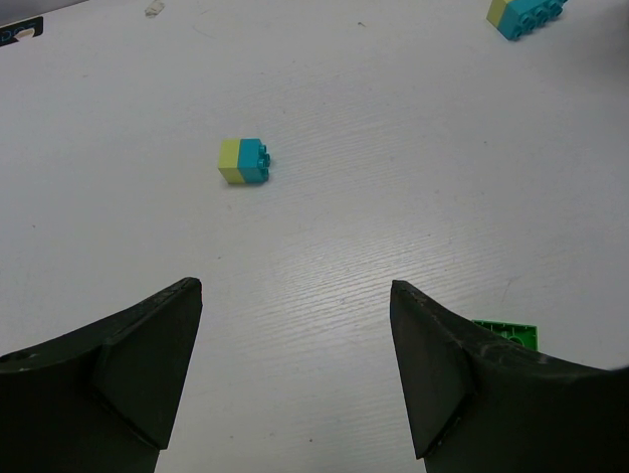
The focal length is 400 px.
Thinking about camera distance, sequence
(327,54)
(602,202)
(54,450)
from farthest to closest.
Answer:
(327,54), (602,202), (54,450)

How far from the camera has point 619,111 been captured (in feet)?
1.24

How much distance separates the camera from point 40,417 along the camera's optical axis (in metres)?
0.06

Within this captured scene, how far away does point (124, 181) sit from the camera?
41.8 cm

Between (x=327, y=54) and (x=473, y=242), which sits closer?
(x=473, y=242)

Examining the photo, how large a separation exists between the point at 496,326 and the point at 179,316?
26.9 centimetres

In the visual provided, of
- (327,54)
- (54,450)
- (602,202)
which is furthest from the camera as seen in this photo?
(327,54)

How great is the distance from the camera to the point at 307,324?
344 millimetres

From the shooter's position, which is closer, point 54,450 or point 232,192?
point 54,450

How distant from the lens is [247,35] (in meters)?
0.47

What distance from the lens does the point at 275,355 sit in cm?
33.8

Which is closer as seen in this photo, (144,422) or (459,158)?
(144,422)

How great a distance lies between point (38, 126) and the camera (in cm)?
46.0

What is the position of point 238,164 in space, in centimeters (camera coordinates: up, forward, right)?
(6.7, 37.1, -7.1)

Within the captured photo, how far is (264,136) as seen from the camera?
1.364 feet

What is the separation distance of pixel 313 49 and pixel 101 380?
44.2 centimetres

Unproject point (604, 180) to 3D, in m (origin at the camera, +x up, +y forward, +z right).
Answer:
(0.050, 0.356, 0.261)

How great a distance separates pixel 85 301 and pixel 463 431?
39.1 centimetres

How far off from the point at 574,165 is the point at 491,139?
0.249ft

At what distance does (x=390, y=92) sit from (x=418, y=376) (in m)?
0.36

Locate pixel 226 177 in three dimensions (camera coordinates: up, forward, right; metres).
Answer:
(0.058, 0.389, -0.087)

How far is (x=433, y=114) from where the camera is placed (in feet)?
1.31

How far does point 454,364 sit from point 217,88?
435 millimetres
